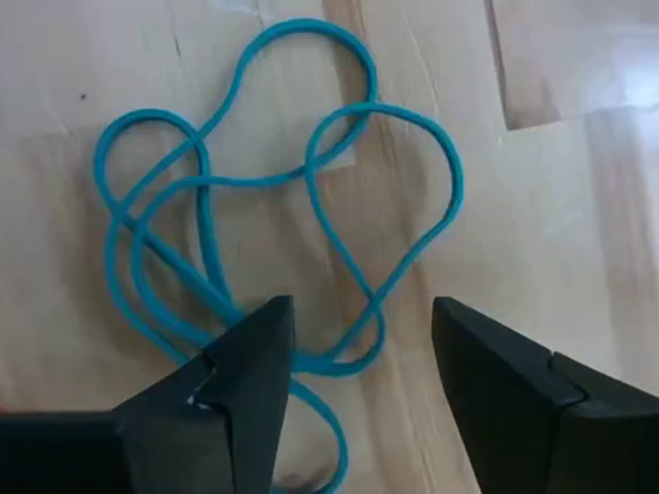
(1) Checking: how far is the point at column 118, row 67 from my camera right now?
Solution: Its depth is about 9.5 cm.
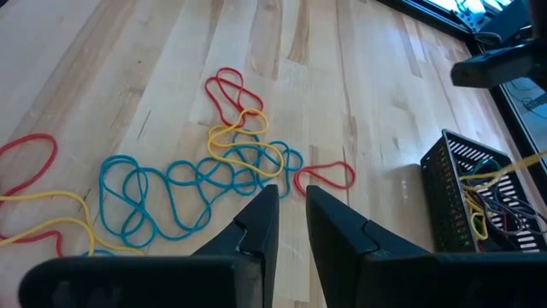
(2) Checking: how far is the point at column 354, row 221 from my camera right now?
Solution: Its depth is about 7.6 cm.
